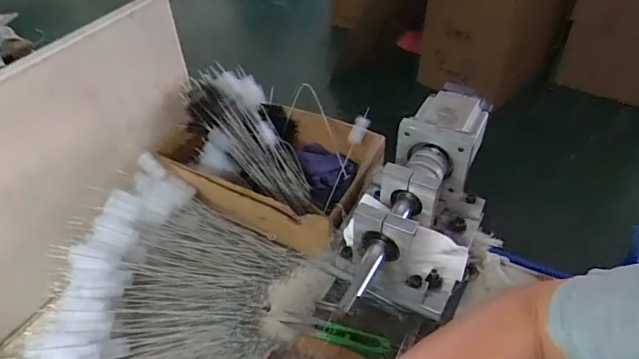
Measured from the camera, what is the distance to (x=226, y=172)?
0.677 meters

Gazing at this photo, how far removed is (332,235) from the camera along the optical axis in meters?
0.561

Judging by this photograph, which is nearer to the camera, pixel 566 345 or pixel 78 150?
pixel 566 345

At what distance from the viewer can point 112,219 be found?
571 mm

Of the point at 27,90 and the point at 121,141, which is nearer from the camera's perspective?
the point at 27,90

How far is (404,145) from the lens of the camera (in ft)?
1.823

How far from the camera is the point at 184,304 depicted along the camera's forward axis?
0.545 metres

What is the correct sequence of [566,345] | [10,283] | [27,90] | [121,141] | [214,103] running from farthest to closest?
[214,103]
[121,141]
[10,283]
[27,90]
[566,345]

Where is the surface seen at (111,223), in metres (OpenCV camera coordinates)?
(-0.252, 0.053, 0.568)

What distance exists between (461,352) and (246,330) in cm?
26.7

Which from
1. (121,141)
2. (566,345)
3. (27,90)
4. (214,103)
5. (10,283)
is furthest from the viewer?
(214,103)

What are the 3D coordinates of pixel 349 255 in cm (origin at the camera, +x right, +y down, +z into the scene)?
(3.2, 8.2, 50.3)

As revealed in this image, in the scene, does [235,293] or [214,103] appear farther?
[214,103]

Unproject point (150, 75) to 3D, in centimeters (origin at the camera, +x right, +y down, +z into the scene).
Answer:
(-22.7, -14.0, 63.1)

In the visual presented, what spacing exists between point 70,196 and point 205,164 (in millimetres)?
186

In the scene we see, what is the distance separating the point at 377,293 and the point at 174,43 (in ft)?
1.415

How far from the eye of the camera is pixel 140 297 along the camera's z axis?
1.757 feet

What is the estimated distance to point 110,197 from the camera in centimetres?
57.8

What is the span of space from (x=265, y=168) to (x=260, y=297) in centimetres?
18.2

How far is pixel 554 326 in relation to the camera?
13.62 inches

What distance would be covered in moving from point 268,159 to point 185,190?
0.124 meters

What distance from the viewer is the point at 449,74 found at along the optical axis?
86.23 inches

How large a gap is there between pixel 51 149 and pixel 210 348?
0.289 m
